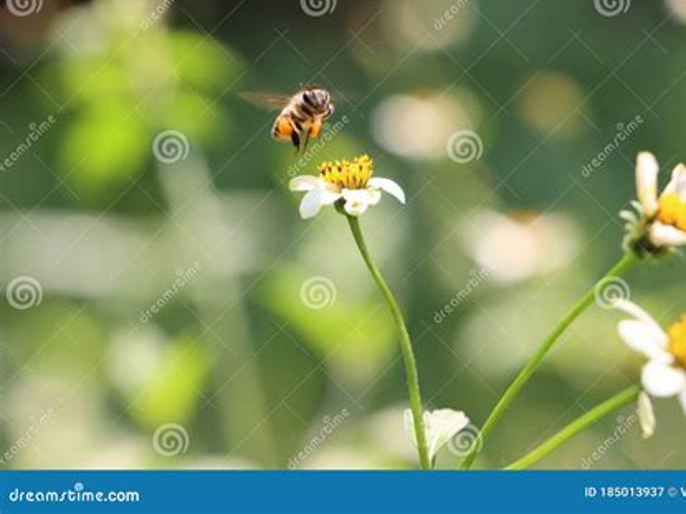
**Question:** How far should the jaws open to grab the bee in flight at (296,114)?
1) 1.5 cm
2) 6.4 cm
3) 3.1 cm
4) 13.2 cm
**Answer:** 1) 1.5 cm

**Question:** Identify whichever of the white flower at (673,367) and the bee in flight at (296,114) lies farther from the camera.
1) the bee in flight
2) the white flower
**Answer:** 1) the bee in flight

**Question:** How far are the bee in flight at (296,114) and the white petal at (647,182) from each other?
1) 7.7 cm
2) 3.7 cm
**Answer:** 1) 7.7 cm

